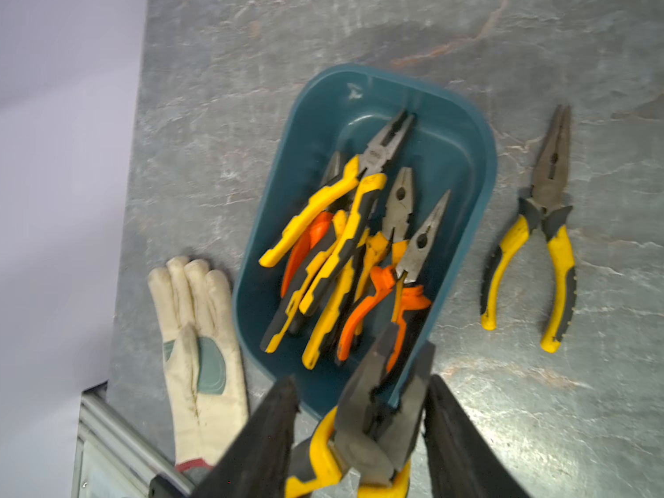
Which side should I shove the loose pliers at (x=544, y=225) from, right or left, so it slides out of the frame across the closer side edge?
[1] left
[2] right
[1] left

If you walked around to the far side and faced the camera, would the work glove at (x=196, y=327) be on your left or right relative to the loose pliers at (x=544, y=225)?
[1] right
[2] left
[1] right

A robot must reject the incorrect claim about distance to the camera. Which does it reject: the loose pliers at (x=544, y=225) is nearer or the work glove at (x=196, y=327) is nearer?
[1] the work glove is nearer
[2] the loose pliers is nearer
[1] the work glove is nearer

